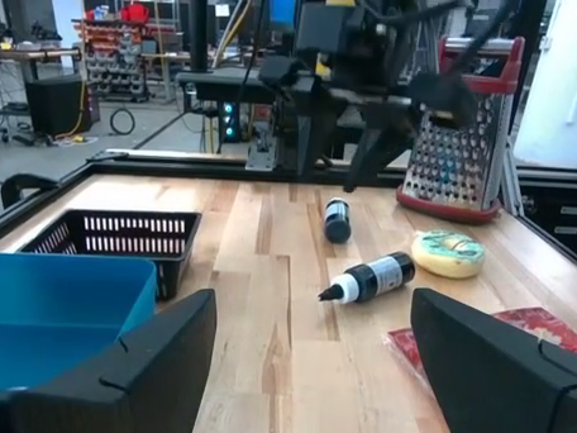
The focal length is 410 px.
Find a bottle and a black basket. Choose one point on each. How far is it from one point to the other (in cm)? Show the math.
Bottle: pixel (375, 277), depth ≈ 40.8 cm
Black basket: pixel (117, 233), depth ≈ 46.9 cm
Gap in the image plane ≈ 28.5 cm
Depth gap = 46.9 - 40.8 = 6.1 cm
Distance = √(gap in the image plane² + depth gap²) = √(28.5² + 6.1²) = 29.1 cm
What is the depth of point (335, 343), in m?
0.358
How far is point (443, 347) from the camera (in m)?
0.090
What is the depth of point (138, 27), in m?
4.648
